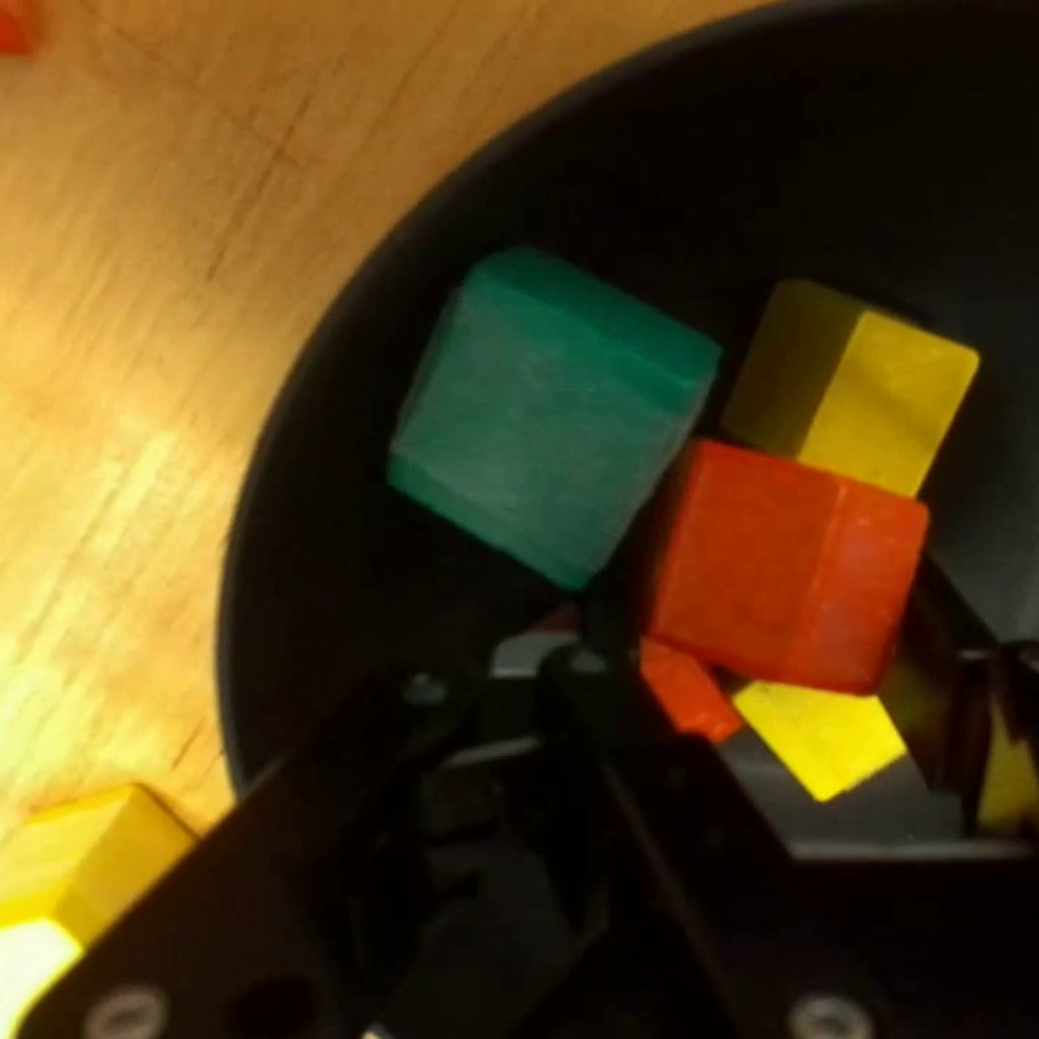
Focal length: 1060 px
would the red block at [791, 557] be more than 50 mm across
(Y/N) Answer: N
